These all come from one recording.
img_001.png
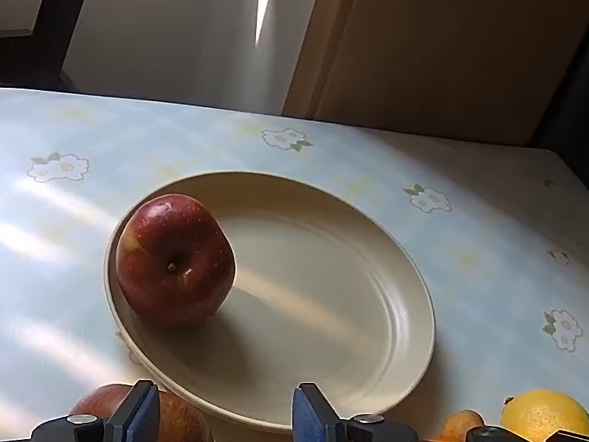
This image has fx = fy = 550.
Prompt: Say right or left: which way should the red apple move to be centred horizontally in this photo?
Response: right

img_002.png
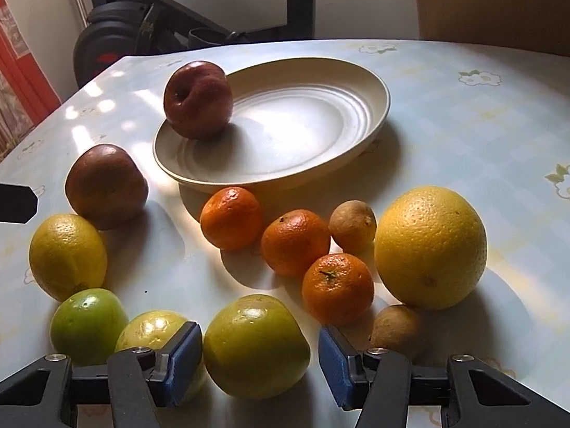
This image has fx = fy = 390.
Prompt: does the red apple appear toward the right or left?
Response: left

